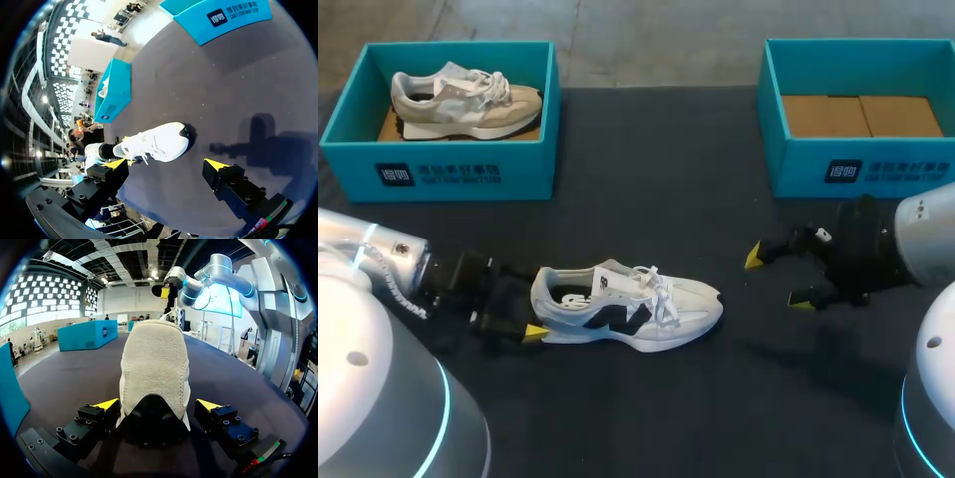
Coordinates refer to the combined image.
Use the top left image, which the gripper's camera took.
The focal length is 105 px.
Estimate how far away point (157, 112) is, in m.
0.377
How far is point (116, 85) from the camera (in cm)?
47.6
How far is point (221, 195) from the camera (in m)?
0.062
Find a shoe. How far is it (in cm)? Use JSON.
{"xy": [156, 142], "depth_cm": 26.5}
